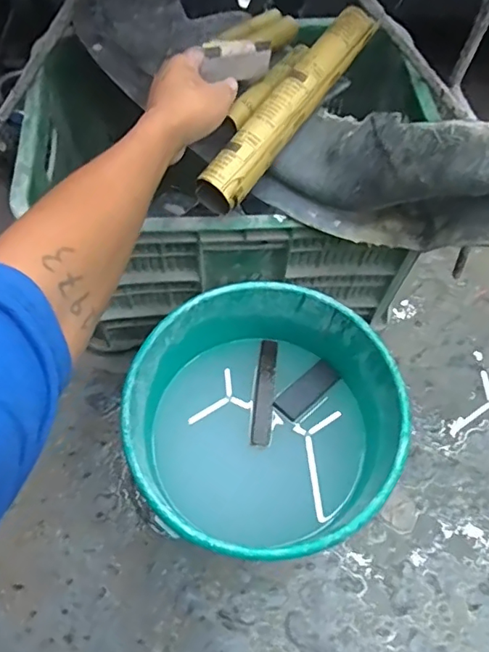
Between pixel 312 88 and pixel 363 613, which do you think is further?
pixel 363 613

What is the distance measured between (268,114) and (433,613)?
61.5 cm

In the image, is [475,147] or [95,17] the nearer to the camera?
[475,147]

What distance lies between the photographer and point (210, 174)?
1.660 ft

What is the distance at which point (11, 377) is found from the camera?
24.2 cm

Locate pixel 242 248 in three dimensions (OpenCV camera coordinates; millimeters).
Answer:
(-2, -90, 614)

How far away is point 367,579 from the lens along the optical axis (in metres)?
0.66

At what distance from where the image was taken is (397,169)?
469 millimetres

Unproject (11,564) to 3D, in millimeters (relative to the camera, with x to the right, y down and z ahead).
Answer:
(-297, 304, 656)

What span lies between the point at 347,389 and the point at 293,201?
224mm

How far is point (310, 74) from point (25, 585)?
68.3 centimetres

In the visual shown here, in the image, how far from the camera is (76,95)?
28.69 inches

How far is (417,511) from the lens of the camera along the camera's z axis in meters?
0.69

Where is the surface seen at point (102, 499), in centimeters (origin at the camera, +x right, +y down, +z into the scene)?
(-18.9, 23.2, 69.0)

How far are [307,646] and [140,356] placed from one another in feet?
1.35

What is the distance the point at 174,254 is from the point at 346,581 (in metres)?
0.46

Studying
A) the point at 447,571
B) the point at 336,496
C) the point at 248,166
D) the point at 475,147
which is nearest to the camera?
the point at 475,147

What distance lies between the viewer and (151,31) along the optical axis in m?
0.64

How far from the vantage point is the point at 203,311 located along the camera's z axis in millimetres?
564

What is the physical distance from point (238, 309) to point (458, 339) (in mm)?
409

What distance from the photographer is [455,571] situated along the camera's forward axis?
0.67 metres

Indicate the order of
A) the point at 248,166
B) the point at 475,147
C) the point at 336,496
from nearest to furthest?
the point at 475,147
the point at 248,166
the point at 336,496

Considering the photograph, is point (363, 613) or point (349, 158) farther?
point (363, 613)
